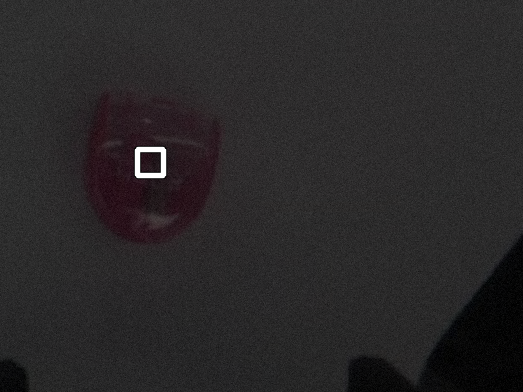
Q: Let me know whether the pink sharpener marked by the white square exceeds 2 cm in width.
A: yes
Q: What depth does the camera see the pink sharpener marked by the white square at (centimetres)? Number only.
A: 22.5
